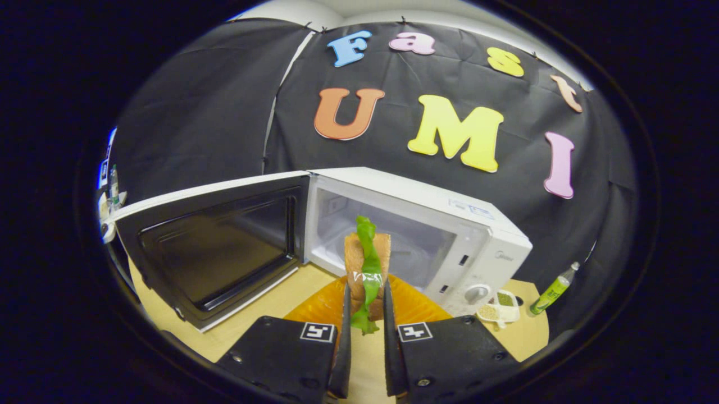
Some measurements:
How far is point (231, 242) from me, looking through this camera?
A. 0.35 m B. 0.22 m C. 0.14 m
-> B.
How far is point (413, 294) from me, looking through this camera?
A. 0.16 m B. 0.10 m C. 0.25 m
-> B.
How far is point (241, 273) from me, looking through this camera?
A. 0.25 m B. 0.40 m C. 0.64 m D. 0.16 m
-> A.
How far is point (359, 238) from me, looking through this camera?
A. 0.44 m B. 0.14 m C. 0.25 m D. 0.77 m
-> B.
How far is point (364, 272) from me, looking through this camera?
A. 0.07 m B. 0.12 m C. 0.35 m D. 0.21 m
-> B.
How far is point (494, 129) from me, looking through this camera?
A. 0.49 m B. 0.20 m C. 0.76 m D. 0.31 m
-> A.
